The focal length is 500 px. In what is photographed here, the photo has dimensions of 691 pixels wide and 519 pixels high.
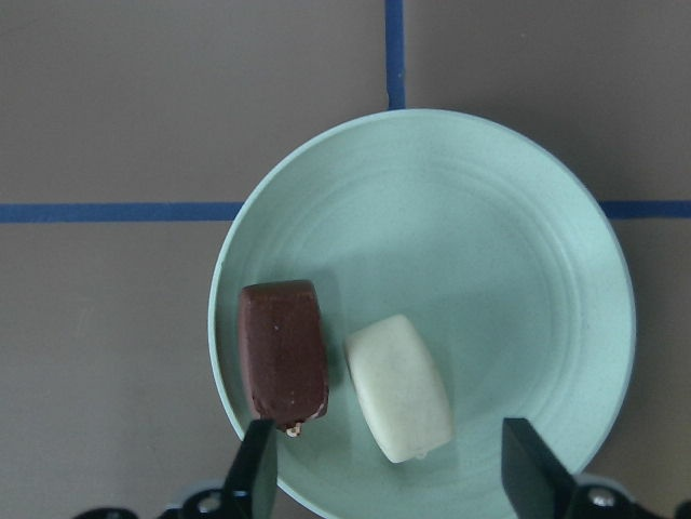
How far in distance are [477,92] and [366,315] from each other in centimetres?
13.3

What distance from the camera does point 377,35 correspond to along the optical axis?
0.268 meters

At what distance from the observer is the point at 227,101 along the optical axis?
261mm

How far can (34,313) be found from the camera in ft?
0.813

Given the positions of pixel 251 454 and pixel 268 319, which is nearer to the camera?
pixel 251 454

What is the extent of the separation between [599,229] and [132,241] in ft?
0.753

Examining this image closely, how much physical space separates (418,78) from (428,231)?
8.3cm

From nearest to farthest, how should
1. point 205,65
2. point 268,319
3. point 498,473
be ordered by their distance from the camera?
point 268,319 → point 498,473 → point 205,65

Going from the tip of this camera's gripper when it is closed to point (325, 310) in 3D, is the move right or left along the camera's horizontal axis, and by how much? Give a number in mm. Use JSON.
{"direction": "left", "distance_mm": 24}

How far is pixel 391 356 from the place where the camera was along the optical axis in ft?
0.748

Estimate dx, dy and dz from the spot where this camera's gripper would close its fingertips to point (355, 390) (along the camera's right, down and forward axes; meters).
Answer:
(-0.009, 0.002, 0.068)

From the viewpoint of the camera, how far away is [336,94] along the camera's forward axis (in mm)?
264

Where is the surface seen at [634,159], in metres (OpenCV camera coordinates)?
(0.153, -0.053, 0.268)

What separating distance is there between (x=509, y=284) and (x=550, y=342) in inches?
1.37

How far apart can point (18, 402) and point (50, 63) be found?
17.3cm

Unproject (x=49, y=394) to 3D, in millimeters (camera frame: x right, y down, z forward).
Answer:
(-148, 67, 245)

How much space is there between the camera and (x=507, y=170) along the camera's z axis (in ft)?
0.812

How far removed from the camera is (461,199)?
10.09 inches

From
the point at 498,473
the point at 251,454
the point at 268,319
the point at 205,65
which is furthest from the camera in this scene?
the point at 205,65

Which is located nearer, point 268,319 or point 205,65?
point 268,319

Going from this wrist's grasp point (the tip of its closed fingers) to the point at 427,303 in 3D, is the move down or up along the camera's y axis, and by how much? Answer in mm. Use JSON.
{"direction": "up", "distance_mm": 36}

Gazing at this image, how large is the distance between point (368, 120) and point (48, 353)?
194 millimetres

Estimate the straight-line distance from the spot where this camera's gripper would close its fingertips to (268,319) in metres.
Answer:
0.077

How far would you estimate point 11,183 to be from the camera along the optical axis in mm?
253

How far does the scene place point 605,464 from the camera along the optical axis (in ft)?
0.831

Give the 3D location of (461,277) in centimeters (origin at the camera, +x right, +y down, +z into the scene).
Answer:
(5.7, 1.0, 25.5)
